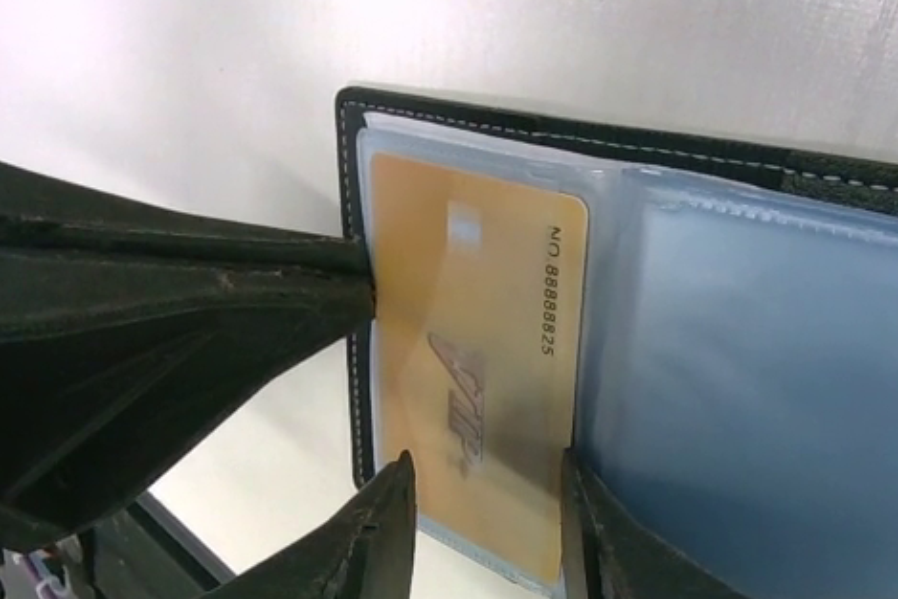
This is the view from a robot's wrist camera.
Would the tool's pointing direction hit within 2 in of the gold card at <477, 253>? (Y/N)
Y

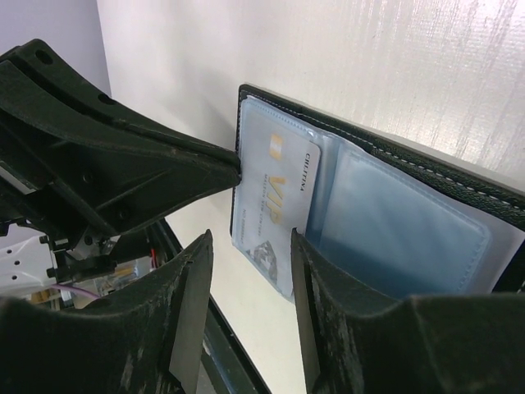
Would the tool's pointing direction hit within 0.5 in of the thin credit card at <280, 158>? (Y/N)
N

